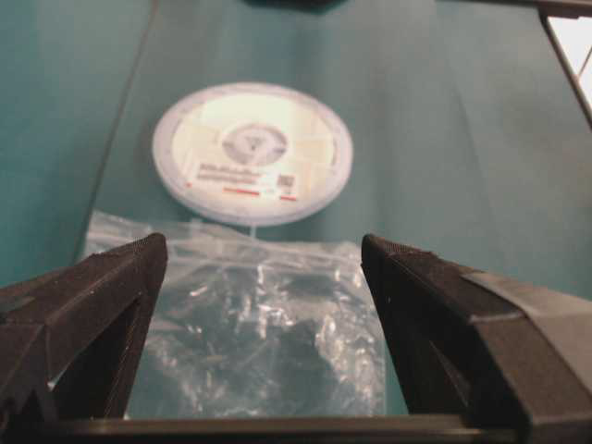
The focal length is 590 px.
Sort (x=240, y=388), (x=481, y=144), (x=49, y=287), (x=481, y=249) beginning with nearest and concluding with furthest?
(x=49, y=287)
(x=240, y=388)
(x=481, y=249)
(x=481, y=144)

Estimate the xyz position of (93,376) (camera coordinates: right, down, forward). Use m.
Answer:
(-0.041, 0.034, 0.125)

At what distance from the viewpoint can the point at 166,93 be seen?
1.832 ft

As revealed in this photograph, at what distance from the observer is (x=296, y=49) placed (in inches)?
24.54

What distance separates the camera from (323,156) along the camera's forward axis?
0.501 meters

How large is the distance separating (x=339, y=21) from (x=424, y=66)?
11.6 centimetres

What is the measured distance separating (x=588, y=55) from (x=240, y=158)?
17.41 inches

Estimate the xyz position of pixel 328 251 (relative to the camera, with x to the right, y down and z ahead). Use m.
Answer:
(0.034, 0.026, 0.443)

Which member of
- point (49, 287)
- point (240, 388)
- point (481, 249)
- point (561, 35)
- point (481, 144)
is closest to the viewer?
point (49, 287)

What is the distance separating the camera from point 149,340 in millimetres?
383

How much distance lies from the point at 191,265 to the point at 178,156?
10.9 centimetres

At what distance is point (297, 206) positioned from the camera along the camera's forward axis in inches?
18.18

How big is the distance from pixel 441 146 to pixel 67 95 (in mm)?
348

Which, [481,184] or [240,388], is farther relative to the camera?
[481,184]

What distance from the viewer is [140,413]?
351 millimetres

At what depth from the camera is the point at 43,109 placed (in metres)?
0.532

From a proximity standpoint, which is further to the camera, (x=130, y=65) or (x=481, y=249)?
(x=130, y=65)

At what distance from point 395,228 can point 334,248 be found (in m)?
0.055

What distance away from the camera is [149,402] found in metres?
0.355

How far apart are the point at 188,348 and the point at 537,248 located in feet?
0.923

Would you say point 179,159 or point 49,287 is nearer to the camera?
point 49,287

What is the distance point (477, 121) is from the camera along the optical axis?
1.853 feet

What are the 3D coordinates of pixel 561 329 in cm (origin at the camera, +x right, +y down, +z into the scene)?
(4.0, 1.6, 8.5)
